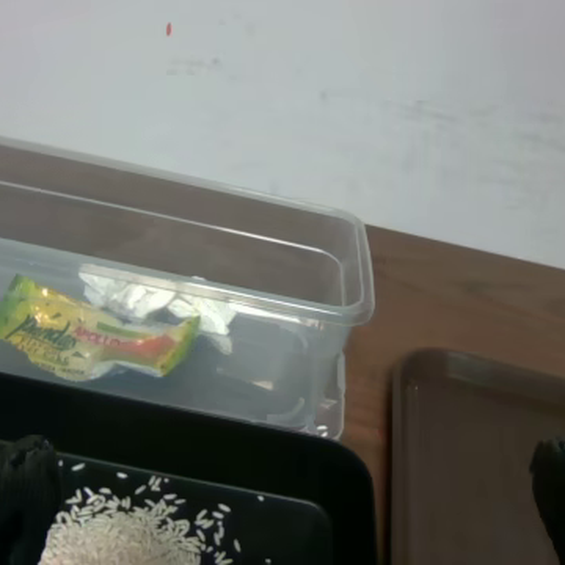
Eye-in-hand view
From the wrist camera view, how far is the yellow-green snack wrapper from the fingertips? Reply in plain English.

Around 22.3 cm to the yellow-green snack wrapper.

